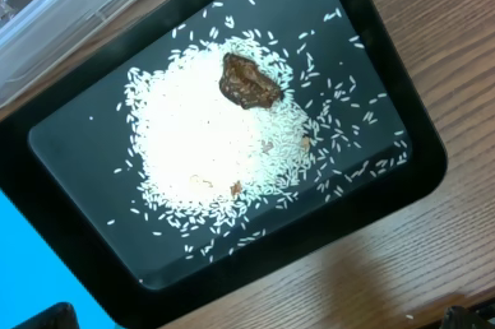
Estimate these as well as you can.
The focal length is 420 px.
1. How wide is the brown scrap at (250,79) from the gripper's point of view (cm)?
2.8cm
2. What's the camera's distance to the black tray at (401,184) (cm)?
29.9cm
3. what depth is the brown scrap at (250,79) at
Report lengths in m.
0.283m
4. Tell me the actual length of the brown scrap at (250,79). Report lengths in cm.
4.4cm
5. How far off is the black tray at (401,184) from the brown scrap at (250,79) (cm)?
13.1cm
